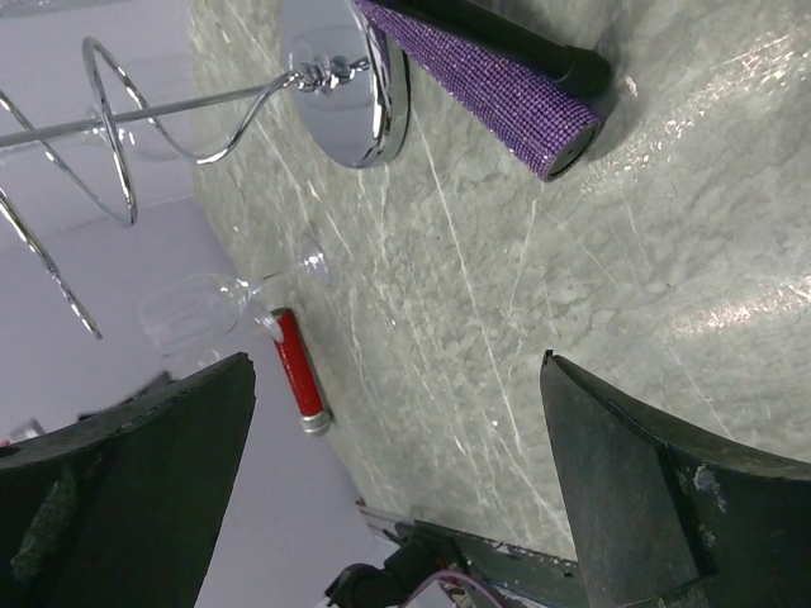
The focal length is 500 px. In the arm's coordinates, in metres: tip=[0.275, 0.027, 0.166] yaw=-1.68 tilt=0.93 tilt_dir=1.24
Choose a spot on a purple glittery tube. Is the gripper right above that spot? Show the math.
Purple glittery tube: pixel (545, 126)
Where the gripper would land: (680, 207)
Offset right in the picture ≈ -0.055 m
Offset up in the picture ≈ 0.027 m
Picture right, in the arm's axes = (cos(yaw), sin(yaw)) = (cos(-1.68), sin(-1.68)) = (-0.109, -0.994)
Picture up, in the arm's axes = (-sin(yaw), cos(yaw)) = (0.994, -0.109)
Move = offset right × picture right + offset up × picture up = -0.055 × (-0.109, -0.994) + 0.027 × (0.994, -0.109) = (0.033, 0.052) m
New position = tip + move = (0.275, 0.027) + (0.033, 0.052) = (0.308, 0.079) m
Distance to move = √(0.033² + 0.052²) = 0.062 m
Lined up (within 0.02 m)? 0.062 ≥ 0.02, so no
